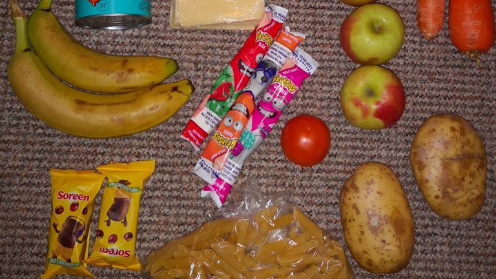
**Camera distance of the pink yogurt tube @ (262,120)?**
Maybe 21.7 inches.

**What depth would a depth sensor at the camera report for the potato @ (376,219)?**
Depth: 20.5 inches.

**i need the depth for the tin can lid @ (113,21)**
The camera is 22.4 inches from the tin can lid @ (113,21).

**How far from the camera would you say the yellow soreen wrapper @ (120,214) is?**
I'd say 21.5 inches.

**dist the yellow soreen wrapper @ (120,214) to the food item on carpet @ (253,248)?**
Roughly 5.3 inches in a straight line.

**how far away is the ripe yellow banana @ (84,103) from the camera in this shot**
Around 20.7 inches.

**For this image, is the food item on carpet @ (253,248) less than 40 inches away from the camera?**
yes

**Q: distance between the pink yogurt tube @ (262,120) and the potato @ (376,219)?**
Around 5.7 inches.

